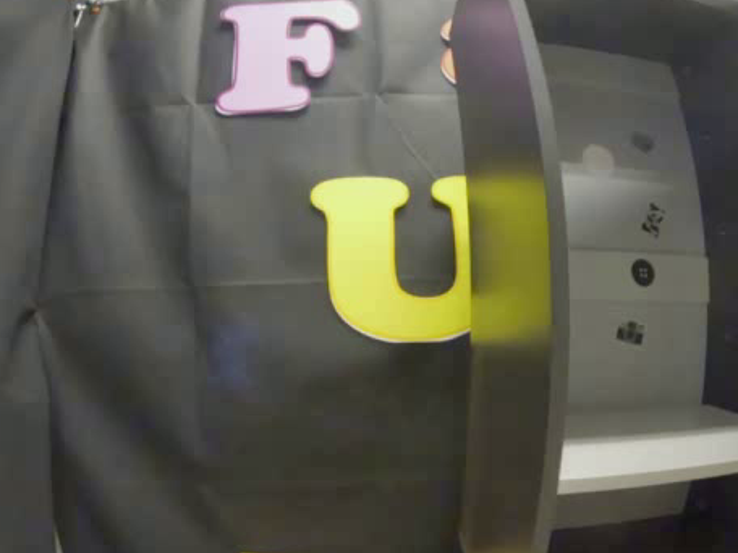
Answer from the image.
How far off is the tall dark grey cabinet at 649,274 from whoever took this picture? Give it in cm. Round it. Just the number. 71
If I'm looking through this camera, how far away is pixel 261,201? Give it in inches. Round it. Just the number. 36
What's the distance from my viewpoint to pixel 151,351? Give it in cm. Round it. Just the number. 83
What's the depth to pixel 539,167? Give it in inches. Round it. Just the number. 16
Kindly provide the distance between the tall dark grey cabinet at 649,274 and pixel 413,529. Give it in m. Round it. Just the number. 0.62
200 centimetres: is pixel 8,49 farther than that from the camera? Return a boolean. False
